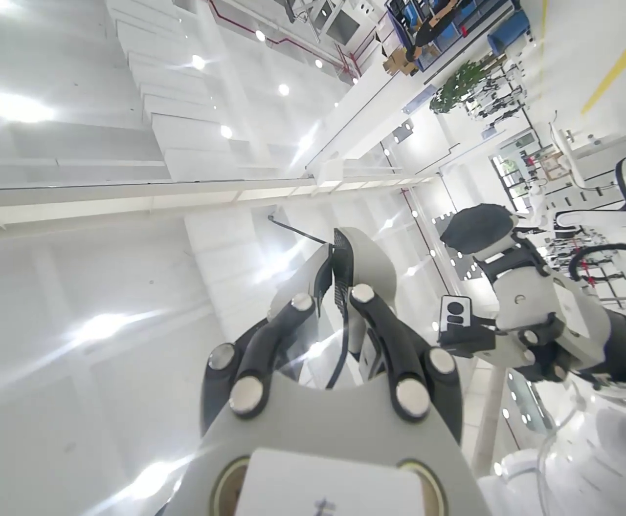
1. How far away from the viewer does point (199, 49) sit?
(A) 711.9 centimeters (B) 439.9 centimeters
(A) 711.9 centimeters
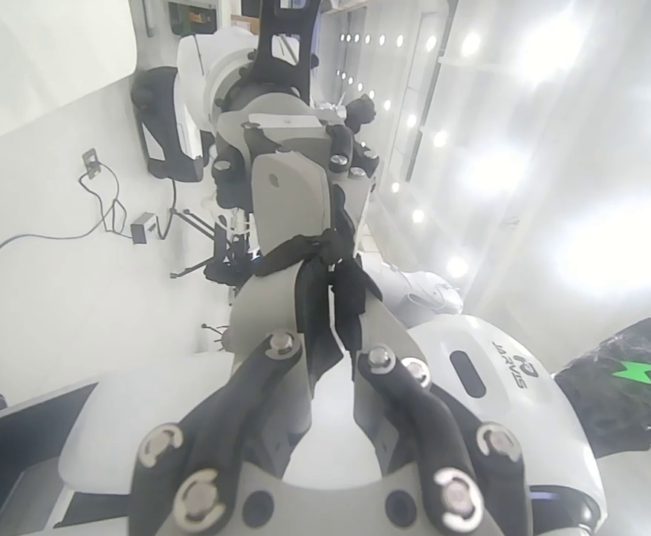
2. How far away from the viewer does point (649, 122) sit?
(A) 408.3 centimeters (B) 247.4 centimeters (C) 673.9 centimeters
(A) 408.3 centimeters
